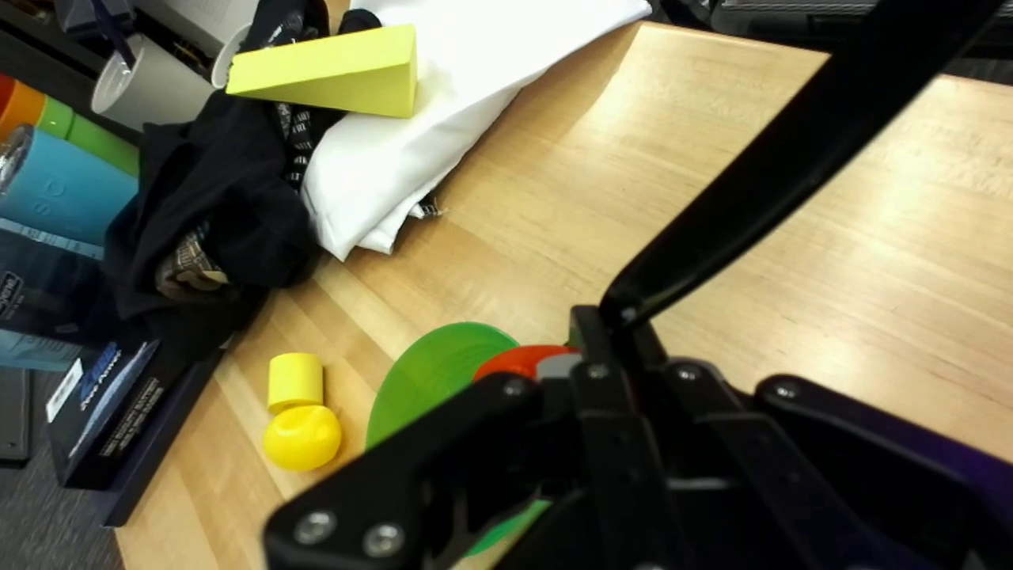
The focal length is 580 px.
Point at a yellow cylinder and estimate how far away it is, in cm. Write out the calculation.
Pixel: (296, 382)
Edge pixels: (295, 352), (295, 406)
Span in the image = 406 - 352 = 54 px
Actual span ≈ 3.9 cm
Distance = focal length · actual span / span in the image = 580 · 3.9 / 54 = 41.9 cm
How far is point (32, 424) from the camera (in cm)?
335.6
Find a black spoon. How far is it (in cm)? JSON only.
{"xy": [711, 210], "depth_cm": 11.3}
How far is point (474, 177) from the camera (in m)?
0.429
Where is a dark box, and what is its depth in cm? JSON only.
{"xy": [103, 419], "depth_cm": 50.3}
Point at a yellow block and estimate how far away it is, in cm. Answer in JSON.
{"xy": [332, 71], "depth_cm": 43.0}
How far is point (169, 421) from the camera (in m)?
0.523
